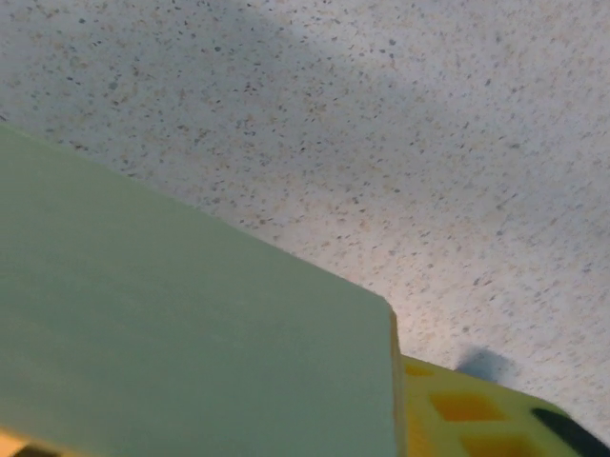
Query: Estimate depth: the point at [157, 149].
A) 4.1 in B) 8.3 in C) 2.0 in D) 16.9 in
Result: B)
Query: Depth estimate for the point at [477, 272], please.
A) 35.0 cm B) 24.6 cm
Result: B)
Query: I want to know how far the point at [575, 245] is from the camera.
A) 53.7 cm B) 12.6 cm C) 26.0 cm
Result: C)
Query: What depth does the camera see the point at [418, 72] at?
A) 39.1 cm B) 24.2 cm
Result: B)
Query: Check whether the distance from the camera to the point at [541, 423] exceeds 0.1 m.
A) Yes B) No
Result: B)
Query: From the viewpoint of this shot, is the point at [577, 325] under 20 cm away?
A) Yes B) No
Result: B)
